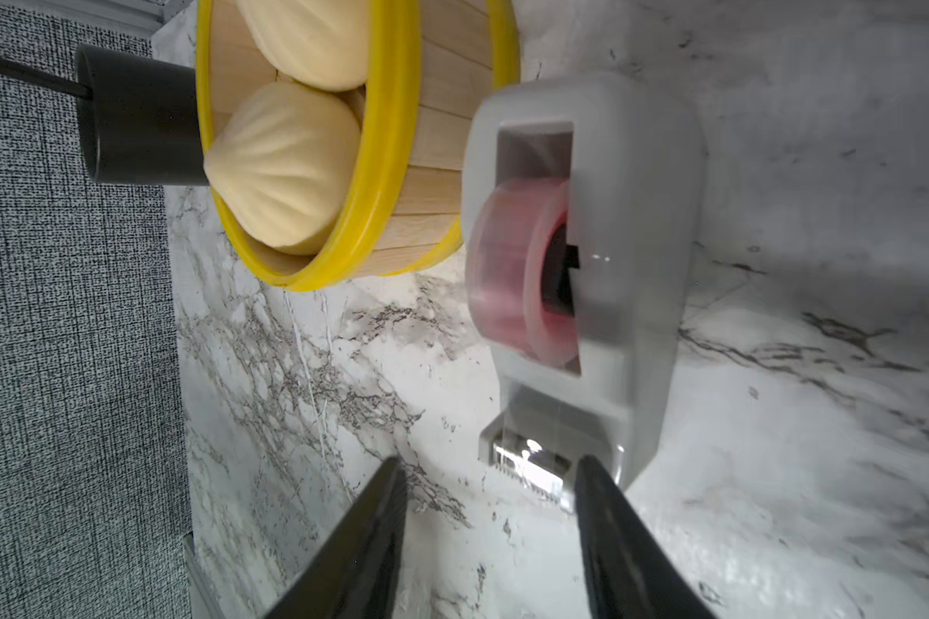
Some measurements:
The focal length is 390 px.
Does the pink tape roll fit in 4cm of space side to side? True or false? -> True.
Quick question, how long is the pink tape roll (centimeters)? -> I'd say 4.2cm.
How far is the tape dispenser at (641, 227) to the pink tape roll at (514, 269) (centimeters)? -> approx 3.2cm
